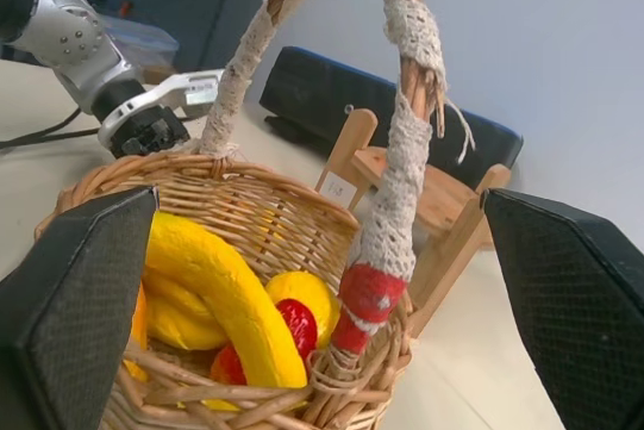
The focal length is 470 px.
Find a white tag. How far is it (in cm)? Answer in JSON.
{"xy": [336, 188], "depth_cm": 53.0}
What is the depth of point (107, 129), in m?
0.361
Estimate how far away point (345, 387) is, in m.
0.171
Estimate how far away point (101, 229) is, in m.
0.073
